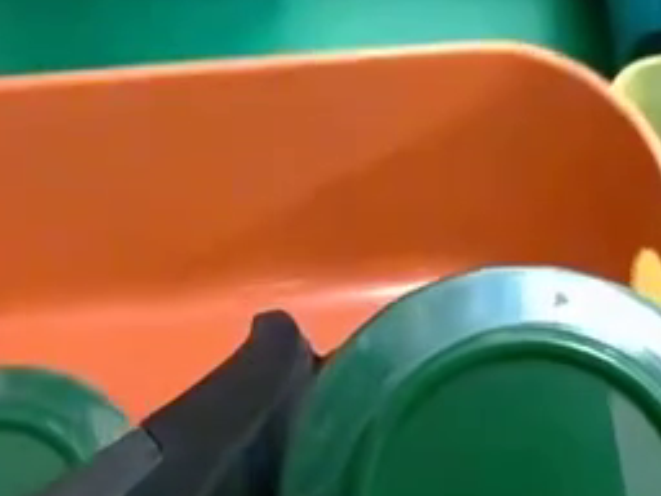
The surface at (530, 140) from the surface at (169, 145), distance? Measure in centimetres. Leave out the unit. 8.4
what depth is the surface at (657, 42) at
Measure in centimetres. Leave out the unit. 24.1
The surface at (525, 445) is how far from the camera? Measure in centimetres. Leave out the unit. 6.6
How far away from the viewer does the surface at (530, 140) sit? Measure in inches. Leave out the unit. 7.7
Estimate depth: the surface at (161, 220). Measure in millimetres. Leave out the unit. 214
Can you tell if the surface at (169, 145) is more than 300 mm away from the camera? No
